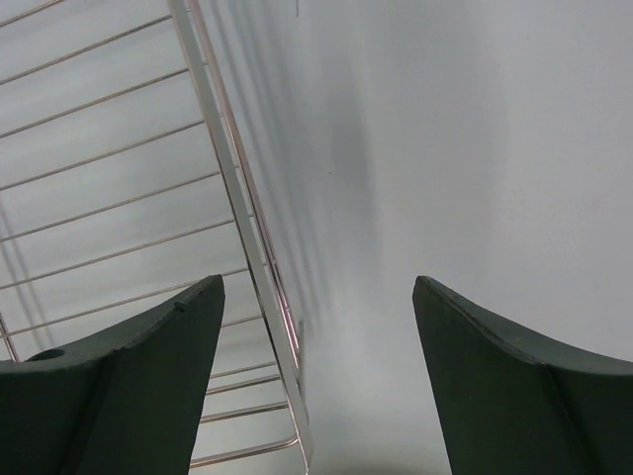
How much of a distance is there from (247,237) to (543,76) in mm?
205

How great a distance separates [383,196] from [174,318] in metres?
0.167

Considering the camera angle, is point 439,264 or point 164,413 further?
point 439,264

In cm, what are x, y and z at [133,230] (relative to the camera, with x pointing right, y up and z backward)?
(-12.6, 0.2, -26.2)

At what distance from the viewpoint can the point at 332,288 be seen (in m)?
0.251

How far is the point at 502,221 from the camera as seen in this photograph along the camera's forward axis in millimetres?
235

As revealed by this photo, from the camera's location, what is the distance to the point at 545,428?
0.204ft

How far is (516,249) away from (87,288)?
0.950 ft

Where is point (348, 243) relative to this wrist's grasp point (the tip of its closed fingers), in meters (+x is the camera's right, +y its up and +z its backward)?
(0.021, 0.011, -0.097)

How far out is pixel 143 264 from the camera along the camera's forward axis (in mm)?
264

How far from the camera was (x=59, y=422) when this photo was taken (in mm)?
58

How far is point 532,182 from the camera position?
0.231 m

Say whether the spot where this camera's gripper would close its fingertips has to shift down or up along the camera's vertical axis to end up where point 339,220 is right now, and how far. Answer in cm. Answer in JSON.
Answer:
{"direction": "up", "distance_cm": 2.6}

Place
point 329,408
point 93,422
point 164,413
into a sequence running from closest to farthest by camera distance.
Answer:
point 93,422 → point 164,413 → point 329,408

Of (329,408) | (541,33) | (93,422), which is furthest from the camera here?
(329,408)

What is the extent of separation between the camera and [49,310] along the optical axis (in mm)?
276

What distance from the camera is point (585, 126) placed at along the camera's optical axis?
0.226 m

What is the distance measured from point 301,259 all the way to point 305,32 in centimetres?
14.1

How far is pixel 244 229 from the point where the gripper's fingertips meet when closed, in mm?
116

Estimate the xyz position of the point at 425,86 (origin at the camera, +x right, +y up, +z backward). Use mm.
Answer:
(66, 89, -233)

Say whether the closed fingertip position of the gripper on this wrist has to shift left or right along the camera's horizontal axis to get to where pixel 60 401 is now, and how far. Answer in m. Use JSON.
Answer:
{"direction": "left", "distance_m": 0.038}

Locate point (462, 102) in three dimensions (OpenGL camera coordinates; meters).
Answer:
(0.088, 0.079, -0.232)

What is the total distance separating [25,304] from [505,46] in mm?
367

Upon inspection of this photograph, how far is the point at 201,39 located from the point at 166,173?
3.47 inches

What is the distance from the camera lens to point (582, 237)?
231 mm

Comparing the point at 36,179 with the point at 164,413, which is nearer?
the point at 164,413

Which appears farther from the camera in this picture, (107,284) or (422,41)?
(107,284)
